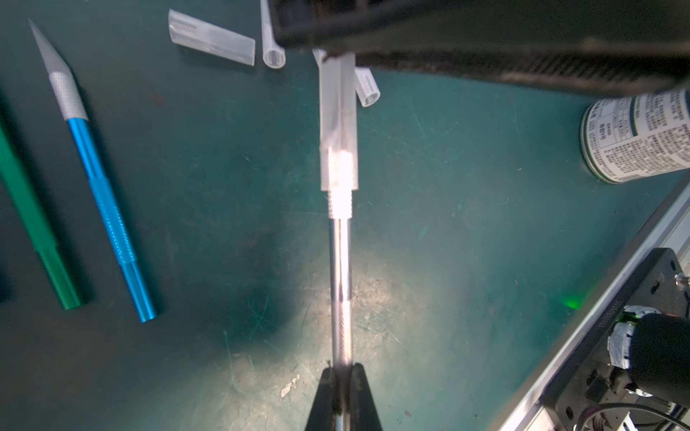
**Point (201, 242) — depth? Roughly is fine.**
13 cm.

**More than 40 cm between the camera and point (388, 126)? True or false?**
False.

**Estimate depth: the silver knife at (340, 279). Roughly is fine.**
9 cm.

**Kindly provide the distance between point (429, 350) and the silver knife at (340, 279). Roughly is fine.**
11 cm.

